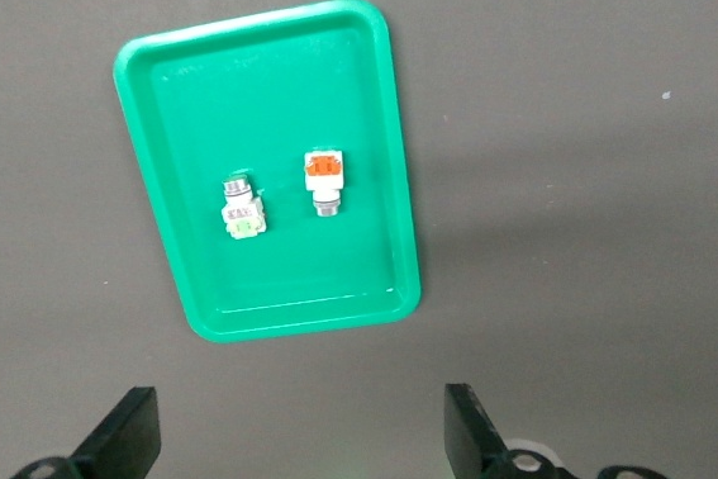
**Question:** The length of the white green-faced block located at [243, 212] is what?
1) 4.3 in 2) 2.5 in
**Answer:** 2) 2.5 in

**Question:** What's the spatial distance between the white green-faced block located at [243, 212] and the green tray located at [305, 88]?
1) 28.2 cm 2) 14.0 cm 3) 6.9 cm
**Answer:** 2) 14.0 cm

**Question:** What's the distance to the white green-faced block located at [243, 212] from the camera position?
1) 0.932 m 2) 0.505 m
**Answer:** 2) 0.505 m

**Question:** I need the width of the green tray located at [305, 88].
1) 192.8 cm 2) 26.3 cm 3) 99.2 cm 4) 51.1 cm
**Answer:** 2) 26.3 cm

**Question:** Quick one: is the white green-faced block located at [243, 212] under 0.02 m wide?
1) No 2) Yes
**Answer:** 1) No

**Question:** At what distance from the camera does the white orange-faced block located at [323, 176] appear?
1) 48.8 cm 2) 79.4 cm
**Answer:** 1) 48.8 cm

